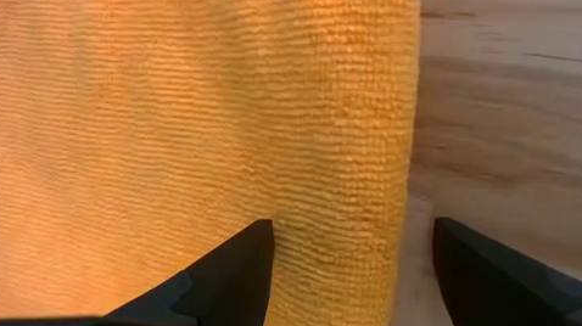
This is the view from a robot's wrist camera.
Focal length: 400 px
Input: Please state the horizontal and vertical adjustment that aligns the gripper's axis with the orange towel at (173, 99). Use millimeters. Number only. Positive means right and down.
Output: (-59, -31)
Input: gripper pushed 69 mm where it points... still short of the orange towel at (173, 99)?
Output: no
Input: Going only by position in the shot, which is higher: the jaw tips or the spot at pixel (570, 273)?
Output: the jaw tips
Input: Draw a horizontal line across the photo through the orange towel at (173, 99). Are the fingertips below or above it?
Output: below
